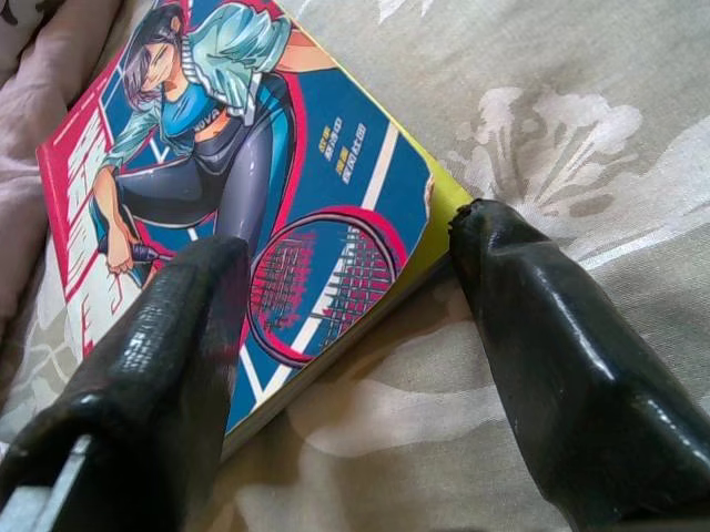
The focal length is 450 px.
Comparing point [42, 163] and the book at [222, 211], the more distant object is point [42, 163].
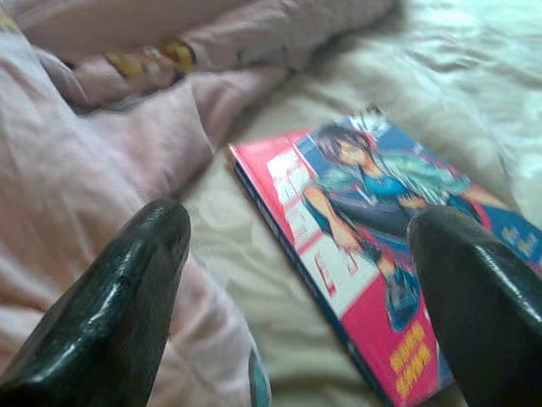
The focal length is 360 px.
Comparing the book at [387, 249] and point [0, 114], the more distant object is the book at [387, 249].
